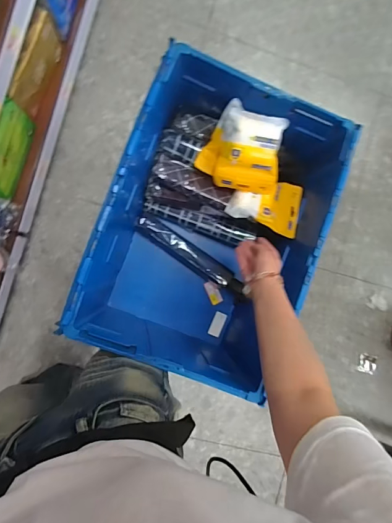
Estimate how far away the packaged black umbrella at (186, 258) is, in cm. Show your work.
Edges: (138, 219), (245, 294)
Physical size ≈ 33.7 cm
Size in the image = √((245 - 138)² + (294 - 219)²) = 131 px
Focal length ≈ 360 px
Distance = focal length × physical size / size in the image = 360 × 33.7 / 131 = 92.6 cm
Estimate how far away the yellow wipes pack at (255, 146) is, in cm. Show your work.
Edges: (238, 99), (220, 186)
Physical size ≈ 18.6 cm
Size in the image = √((238 - 220)² + (186 - 99)²) = 89 px
Distance = focal length × physical size / size in the image = 360 × 18.6 / 89 = 75.2 cm
